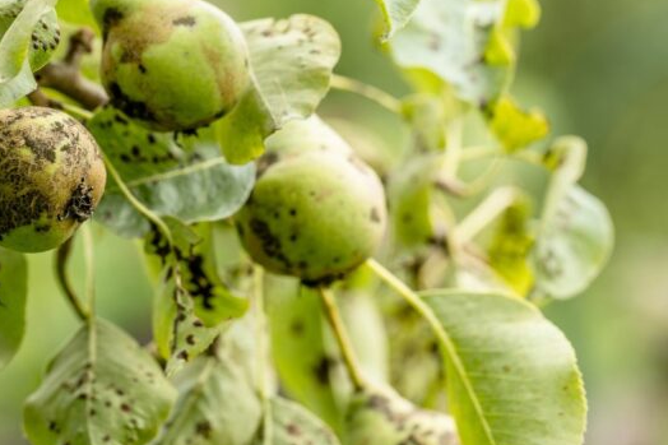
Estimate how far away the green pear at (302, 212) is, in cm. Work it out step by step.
Edge pixels: (336, 131), (274, 274)
Physical size ≈ 3.8 cm
Size in pixels = sqrt((336 - 274)^2 + (274 - 131)^2) = 156 px
Focal length ≈ 4680 px
Distance = focal length * physical size / size in pixels = 4680 * 3.8 / 156 = 114.0 cm
